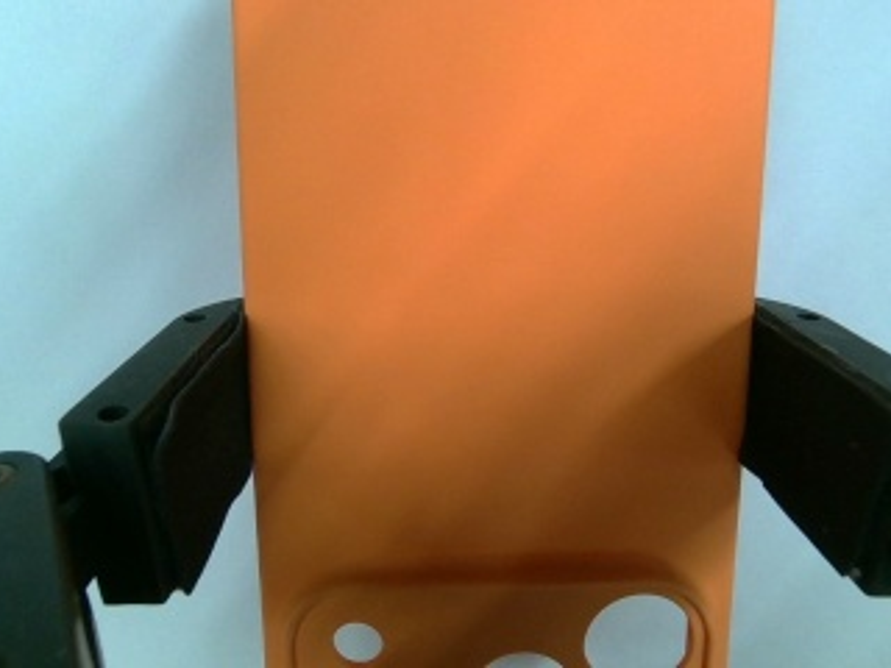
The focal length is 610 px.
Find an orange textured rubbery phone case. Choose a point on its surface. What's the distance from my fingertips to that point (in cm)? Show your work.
Where the fingertips would meet: pixel (511, 368), depth ~ 11.2 cm
Orange textured rubbery phone case: pixel (502, 146), depth ~ 7.7 cm
Forward = object depth - fingertip depth = 7.7 - 11.2 = -3.5 cm
Right of the fingertips ~ -0.4 cm
Down from the fingertips ~ -3.1 cm
Total distance = sqrt(forward**2 + right**2 + down**2) = sqrt((-3.5)**2 + (-0.4)**2 + (-3.1)**2) = 4.7 cm
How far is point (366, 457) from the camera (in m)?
0.083
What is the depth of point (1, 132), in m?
0.122
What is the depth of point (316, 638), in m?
0.085
